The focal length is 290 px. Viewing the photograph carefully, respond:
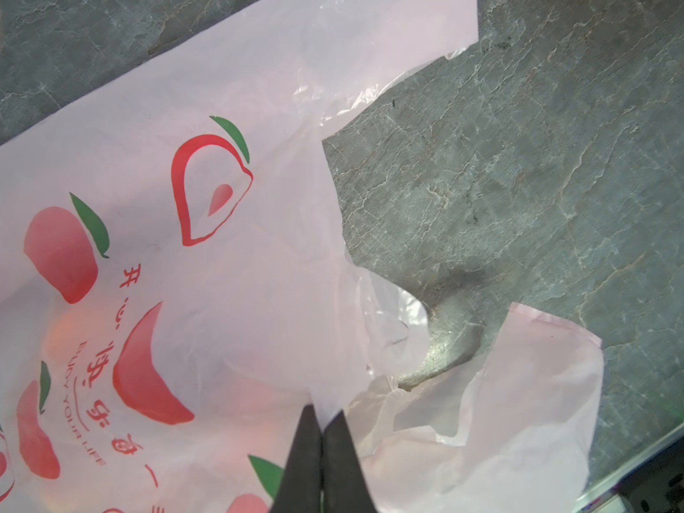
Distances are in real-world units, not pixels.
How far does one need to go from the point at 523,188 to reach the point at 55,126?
0.386m

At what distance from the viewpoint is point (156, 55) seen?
0.220 meters

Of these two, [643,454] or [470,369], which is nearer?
[470,369]

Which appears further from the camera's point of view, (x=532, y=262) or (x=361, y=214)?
(x=532, y=262)

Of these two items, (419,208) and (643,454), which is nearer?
(419,208)

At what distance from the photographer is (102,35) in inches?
8.42

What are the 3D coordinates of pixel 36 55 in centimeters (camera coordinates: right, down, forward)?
(-23.8, -14.6, 20.5)

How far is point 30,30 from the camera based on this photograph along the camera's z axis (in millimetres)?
205

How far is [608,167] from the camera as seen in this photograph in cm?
28.7

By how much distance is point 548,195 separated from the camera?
0.909 ft

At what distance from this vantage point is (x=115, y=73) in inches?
8.47

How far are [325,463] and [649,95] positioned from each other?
40.2 cm

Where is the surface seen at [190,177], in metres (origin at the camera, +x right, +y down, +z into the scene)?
(-0.122, -0.060, 0.227)

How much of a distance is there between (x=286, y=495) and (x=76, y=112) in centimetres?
28.8

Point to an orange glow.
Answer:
(72,331)

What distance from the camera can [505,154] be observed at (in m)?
0.271

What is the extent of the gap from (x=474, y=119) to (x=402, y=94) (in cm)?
6.6

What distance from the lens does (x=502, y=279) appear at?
10.60 inches
